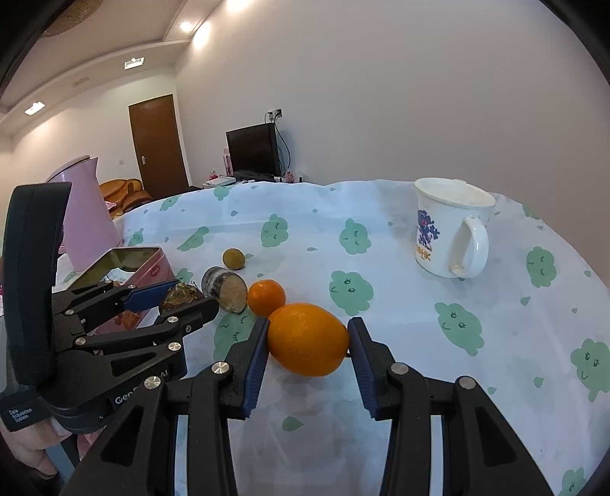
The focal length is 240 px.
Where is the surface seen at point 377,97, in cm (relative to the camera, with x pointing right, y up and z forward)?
(37.6, 89.6, 99.9)

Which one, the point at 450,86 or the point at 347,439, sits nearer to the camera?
the point at 347,439

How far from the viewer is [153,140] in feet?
9.938

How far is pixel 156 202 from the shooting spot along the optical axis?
1.418ft

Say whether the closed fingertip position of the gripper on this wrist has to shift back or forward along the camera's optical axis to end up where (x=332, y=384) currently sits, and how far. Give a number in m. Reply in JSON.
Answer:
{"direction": "forward", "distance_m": 0.023}

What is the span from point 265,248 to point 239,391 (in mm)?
269

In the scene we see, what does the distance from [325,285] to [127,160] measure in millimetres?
4435

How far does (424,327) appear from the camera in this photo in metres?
0.184

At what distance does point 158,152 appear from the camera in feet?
10.498

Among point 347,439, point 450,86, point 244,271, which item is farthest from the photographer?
point 450,86

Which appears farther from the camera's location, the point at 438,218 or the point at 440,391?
the point at 438,218

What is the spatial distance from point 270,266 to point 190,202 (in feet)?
0.814

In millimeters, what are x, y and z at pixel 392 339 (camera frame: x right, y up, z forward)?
(71, -64, 180)

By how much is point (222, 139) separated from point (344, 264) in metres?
2.720

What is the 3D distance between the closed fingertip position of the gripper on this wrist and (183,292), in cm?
10.0

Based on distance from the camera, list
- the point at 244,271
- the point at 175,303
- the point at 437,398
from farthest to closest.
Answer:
the point at 244,271, the point at 175,303, the point at 437,398

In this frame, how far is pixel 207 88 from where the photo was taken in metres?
2.102

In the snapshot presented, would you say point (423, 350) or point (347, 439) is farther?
point (423, 350)

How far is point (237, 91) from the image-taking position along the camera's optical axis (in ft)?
5.803

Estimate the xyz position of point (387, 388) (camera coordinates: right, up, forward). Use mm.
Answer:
(27, -43, 69)

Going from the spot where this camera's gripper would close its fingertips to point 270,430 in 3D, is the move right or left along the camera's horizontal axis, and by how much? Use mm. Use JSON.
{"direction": "left", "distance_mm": 26}

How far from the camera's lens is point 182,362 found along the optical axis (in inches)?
3.84

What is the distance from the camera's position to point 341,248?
12.13 inches

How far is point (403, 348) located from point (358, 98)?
1375 mm

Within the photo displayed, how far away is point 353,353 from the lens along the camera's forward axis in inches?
4.05

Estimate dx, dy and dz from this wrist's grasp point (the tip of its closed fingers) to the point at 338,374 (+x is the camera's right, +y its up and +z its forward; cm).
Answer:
(2.1, -4.6, 2.9)

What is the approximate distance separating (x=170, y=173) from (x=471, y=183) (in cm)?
438.9
